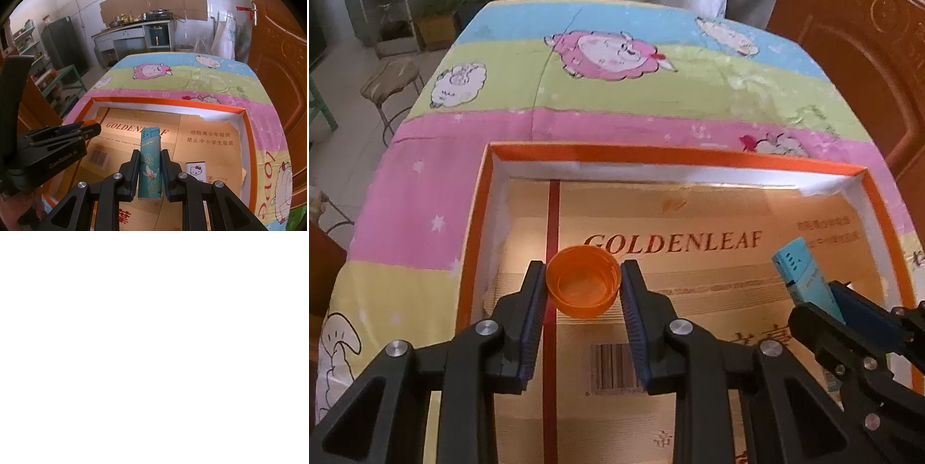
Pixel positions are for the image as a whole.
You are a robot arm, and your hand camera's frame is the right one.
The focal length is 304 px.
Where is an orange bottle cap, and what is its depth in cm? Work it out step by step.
Position in the image: (583, 282)
Edge pixels: (583, 244), (583, 319)
Span in pixels = 319 - 244 = 75 px
Real span ~ 3.1 cm
Depth = focal length * real span / span in pixels = 304 * 3.1 / 75 = 12.6 cm
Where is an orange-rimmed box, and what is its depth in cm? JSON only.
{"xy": [677, 157], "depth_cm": 17.2}
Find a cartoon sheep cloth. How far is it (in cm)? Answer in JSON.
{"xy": [612, 82], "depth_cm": 25.7}
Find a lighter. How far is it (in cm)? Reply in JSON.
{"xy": [802, 273], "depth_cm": 11.3}
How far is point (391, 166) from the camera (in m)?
0.187
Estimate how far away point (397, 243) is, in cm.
15.4
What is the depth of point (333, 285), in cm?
13.5
